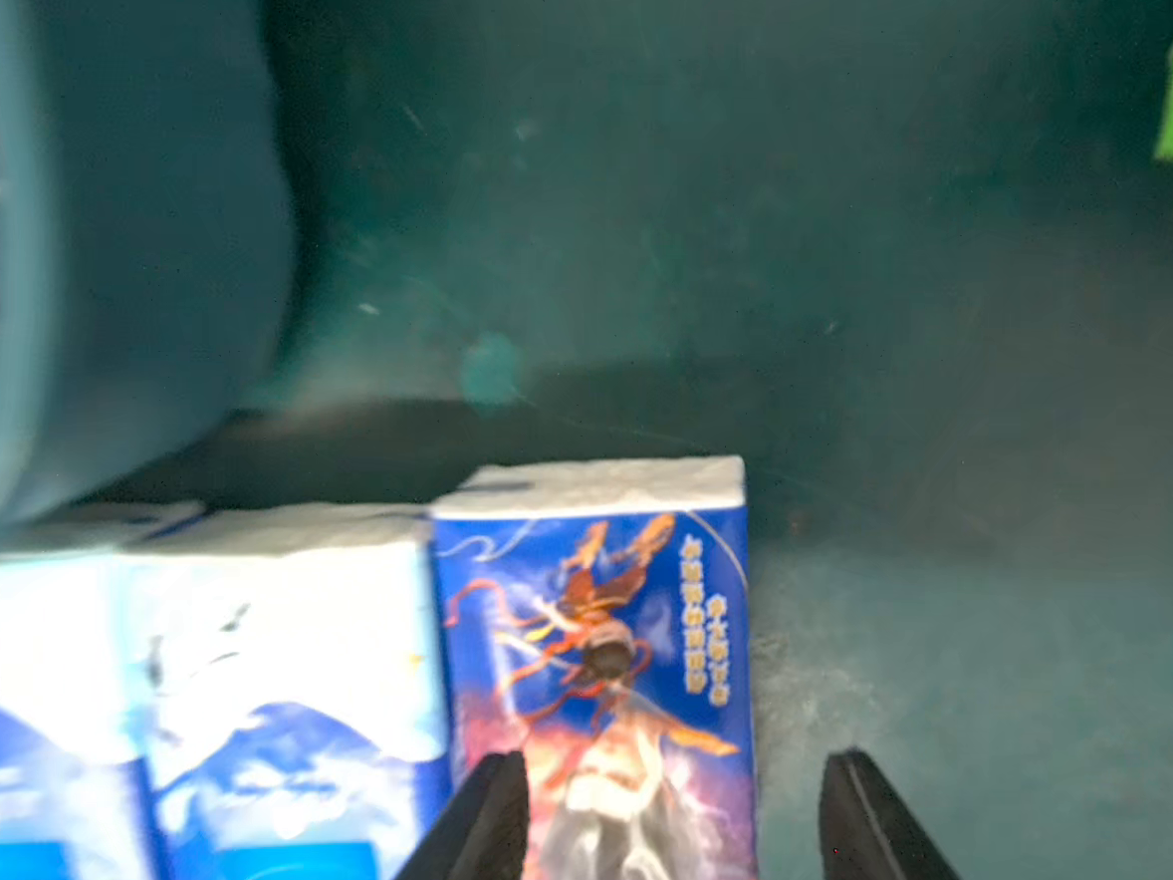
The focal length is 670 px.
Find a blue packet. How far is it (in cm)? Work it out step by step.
Pixel: (588, 554)
Edge pixels: (454, 707), (748, 696)
Size in the image = √((748 − 454)² + (707 − 696)²) = 294 px
Actual size ≈ 4.6 cm
Depth = focal length × actual size ÷ size in the image = 670 × 4.6 ÷ 294 = 10.5 cm
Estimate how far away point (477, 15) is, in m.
0.116
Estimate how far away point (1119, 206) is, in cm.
12.2
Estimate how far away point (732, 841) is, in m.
0.108
